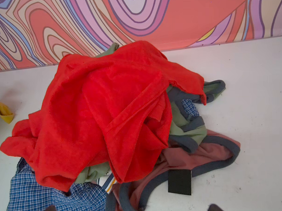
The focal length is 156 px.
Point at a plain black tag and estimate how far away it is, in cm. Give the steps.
Location: (179, 182)
Edges: (168, 182), (191, 182)
Apparent size = 191 - 168 = 23 px
Physical size: about 3.8 cm
Distance from the camera = focal length * physical size / apparent size = 156 * 3.8 / 23 = 25.8 cm
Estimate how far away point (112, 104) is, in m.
0.211
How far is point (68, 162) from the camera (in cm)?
19.1
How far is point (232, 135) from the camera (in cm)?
30.6
